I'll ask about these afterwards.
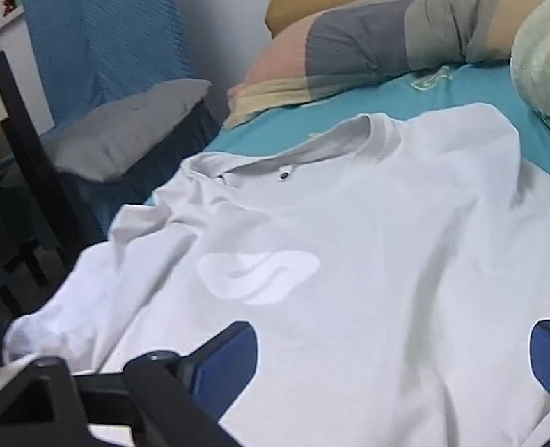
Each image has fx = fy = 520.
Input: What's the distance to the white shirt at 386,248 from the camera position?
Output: Looking through the camera, the white shirt at 386,248 is about 359 mm away.
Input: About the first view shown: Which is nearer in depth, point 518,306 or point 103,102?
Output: Depth-wise, of point 518,306 and point 103,102, the nearer is point 518,306.
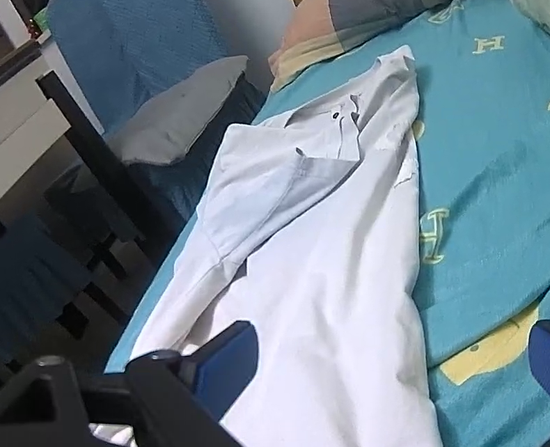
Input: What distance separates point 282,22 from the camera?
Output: In camera coordinates, point 282,22 has a depth of 1389 mm.
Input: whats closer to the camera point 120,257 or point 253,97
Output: Looking at point 120,257 and point 253,97, what sits nearer the lens is point 253,97.
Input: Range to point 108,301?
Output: The distance from the camera to point 108,301 comes out to 1418 mm.
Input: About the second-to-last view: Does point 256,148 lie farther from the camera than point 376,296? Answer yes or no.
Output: yes
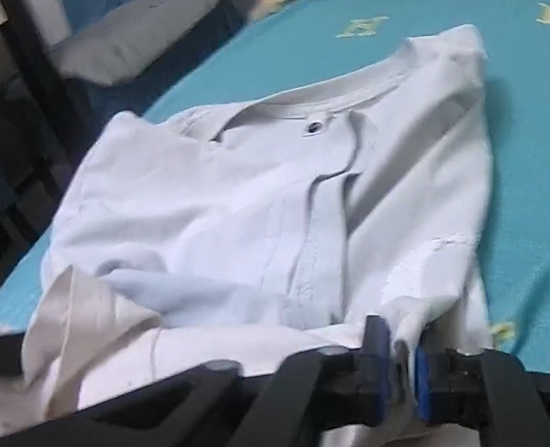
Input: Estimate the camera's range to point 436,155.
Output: The range from the camera to point 436,155 is 239 mm.
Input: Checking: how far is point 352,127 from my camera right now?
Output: Along the camera's viewing axis, point 352,127 is 272 mm out.
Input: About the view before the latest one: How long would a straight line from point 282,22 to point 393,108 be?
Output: Point 282,22 and point 393,108 sit about 973 mm from each other.
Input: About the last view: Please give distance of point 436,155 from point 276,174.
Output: Straight-line distance, point 436,155 to point 276,174: 87 mm.
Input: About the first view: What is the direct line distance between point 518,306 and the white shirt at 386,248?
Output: The vector from point 518,306 to the white shirt at 386,248 has a length of 113 mm.
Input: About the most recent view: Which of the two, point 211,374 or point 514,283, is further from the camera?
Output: For point 211,374 versus point 514,283, the deeper object is point 514,283.
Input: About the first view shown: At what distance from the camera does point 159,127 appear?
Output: Point 159,127 lies at roughly 1059 mm from the camera.
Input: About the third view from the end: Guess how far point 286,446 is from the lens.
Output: Along the camera's viewing axis, point 286,446 is 244 mm out.
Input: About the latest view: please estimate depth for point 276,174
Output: From where the picture was taken, point 276,174 is about 280 mm away.
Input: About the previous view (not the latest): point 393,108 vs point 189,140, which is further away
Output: Of point 393,108 and point 189,140, the more distant from the viewpoint is point 189,140.
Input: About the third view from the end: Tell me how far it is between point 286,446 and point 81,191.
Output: Measured point to point, point 286,446 and point 81,191 are 857 mm apart.
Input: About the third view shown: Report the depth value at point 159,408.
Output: Point 159,408 sits 84 mm from the camera.
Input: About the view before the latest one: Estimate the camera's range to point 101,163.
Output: Point 101,163 is at a depth of 1048 mm.
